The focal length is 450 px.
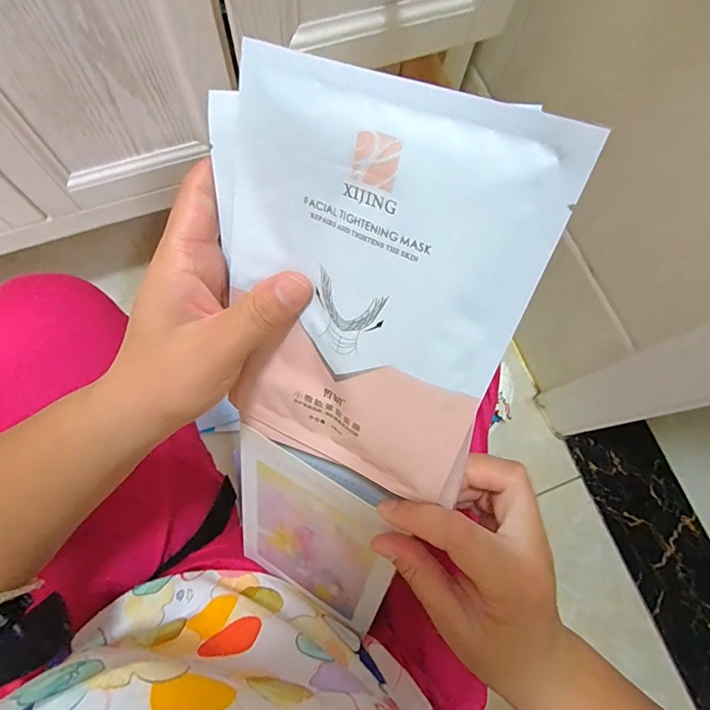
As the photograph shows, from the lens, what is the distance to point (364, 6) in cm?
41.0

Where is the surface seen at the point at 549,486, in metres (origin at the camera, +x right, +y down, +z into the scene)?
(0.345, 0.233, 0.790)

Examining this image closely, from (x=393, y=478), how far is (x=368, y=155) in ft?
0.479

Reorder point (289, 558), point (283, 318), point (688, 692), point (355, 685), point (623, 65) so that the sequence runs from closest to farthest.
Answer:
point (283, 318) → point (355, 685) → point (289, 558) → point (623, 65) → point (688, 692)

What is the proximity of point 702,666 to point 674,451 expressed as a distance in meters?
0.379

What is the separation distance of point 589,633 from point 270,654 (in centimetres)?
71.1

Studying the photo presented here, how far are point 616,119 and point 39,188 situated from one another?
2.352 ft

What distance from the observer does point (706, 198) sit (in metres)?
0.435

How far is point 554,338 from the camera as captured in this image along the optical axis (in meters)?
0.829

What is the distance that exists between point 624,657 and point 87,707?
0.830m

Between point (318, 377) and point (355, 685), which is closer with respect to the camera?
point (318, 377)

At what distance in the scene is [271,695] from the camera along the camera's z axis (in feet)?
0.694

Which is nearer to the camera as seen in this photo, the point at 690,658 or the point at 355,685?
the point at 355,685

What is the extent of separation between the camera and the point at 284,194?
0.178m

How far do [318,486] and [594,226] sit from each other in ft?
1.740

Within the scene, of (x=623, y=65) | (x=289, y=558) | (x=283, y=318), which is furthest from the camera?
(x=623, y=65)

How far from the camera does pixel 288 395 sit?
22.8cm

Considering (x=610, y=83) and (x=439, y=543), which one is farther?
(x=610, y=83)

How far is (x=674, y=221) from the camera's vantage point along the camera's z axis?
18.74 inches

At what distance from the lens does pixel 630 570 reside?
778mm

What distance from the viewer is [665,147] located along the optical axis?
473 millimetres

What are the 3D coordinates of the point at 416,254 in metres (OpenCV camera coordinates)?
(0.022, -0.036, 0.159)

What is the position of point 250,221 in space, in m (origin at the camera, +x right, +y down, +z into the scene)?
(-0.046, -0.059, 0.197)
